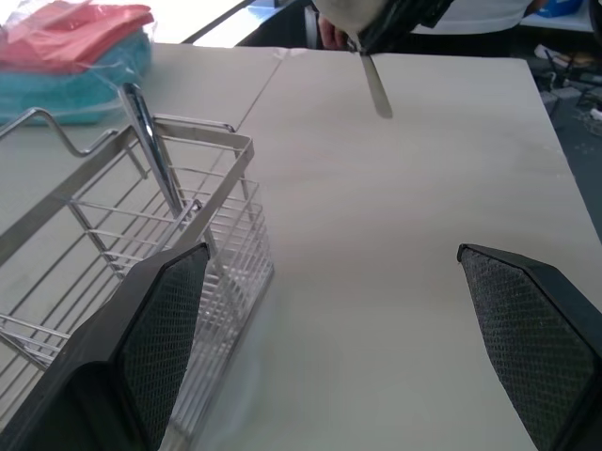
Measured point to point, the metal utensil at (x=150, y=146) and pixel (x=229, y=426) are 0.18 meters apart.
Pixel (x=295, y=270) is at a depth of 0.31 meters.
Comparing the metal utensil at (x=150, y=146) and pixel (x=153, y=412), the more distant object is the metal utensil at (x=150, y=146).
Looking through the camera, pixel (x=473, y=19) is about 0.68 meters away.
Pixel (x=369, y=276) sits 0.31 meters from the camera.
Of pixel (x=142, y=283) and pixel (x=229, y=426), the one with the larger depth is pixel (x=229, y=426).
